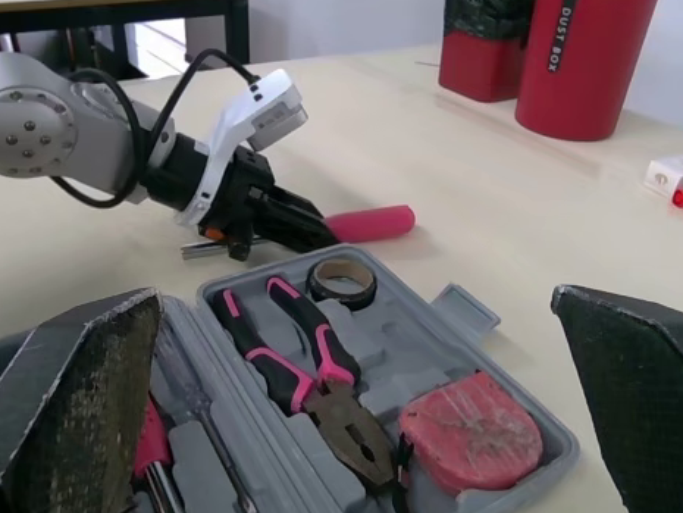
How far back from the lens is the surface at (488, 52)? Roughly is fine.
70 centimetres
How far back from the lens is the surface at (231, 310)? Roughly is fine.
33 centimetres
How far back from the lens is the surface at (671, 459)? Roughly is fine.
7 centimetres
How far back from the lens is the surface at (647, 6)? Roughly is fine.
57 centimetres
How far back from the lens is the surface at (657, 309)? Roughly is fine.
8 centimetres
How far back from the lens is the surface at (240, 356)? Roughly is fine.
29 centimetres
